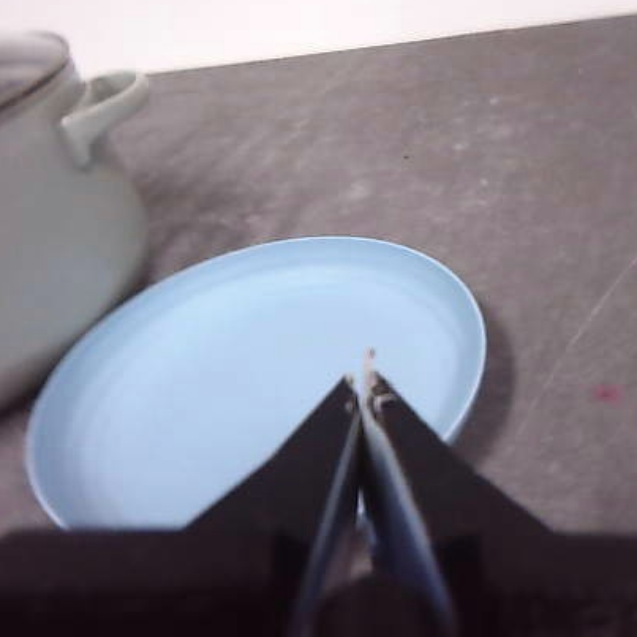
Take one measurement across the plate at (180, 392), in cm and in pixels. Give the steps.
Physical size: about 19.9 cm
Edge pixels: (27, 446), (474, 302)
Size in the image = sqrt((474 - 27)^2 + (446 - 302)^2) = 470 px
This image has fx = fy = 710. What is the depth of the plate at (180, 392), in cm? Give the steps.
Distance = focal length * physical size / size in the image = 710 * 19.9 / 470 = 30.1 cm
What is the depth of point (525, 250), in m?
0.387
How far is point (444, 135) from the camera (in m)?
0.541
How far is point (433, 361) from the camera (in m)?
0.317
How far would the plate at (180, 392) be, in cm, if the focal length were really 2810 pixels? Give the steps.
Distance = focal length * physical size / size in the image = 2810 * 19.9 / 470 = 119.0 cm
